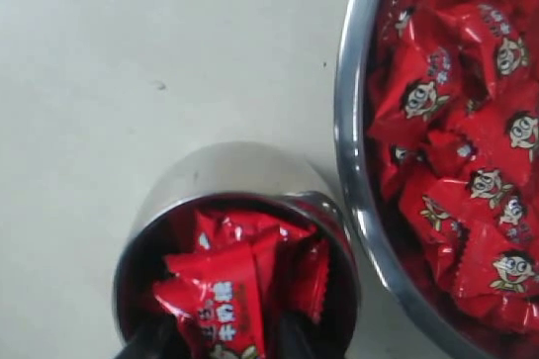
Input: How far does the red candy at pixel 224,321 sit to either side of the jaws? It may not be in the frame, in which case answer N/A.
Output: 0.001 metres to the left
